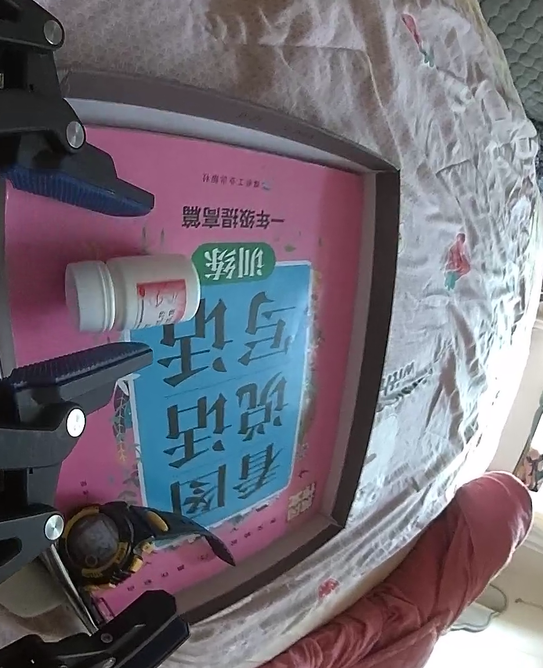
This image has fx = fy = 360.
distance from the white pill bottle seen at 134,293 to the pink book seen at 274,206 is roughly 9.5 cm
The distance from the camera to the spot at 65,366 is 7.8 cm.
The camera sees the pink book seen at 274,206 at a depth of 17.7 cm.
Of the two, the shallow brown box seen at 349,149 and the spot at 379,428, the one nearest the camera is the shallow brown box seen at 349,149.
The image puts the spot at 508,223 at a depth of 52.5 cm.
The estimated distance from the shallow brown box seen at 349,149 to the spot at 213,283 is 10.4 cm.
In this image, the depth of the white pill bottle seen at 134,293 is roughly 11.4 cm.
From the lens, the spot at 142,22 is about 10.0 cm away.
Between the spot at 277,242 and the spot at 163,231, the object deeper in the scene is the spot at 277,242.
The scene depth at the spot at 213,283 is 16.5 cm.
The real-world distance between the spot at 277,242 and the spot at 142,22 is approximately 12.9 cm.
